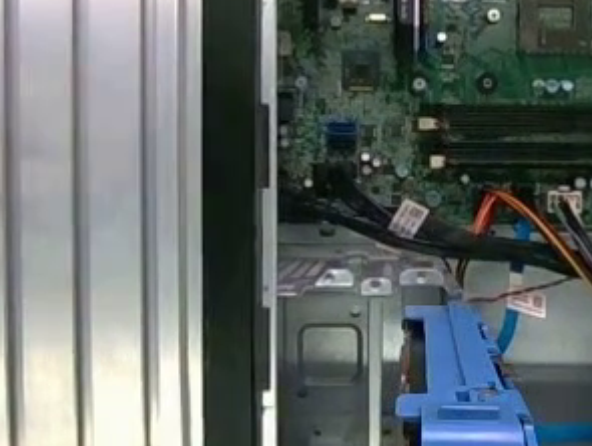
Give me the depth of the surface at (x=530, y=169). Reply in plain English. The scene depth at the surface at (x=530, y=169) is 43.5 centimeters.
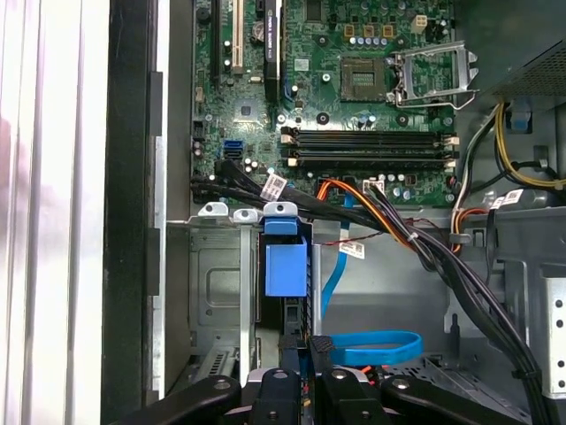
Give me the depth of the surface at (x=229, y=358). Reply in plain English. The scene depth at the surface at (x=229, y=358) is 30.3 centimeters.
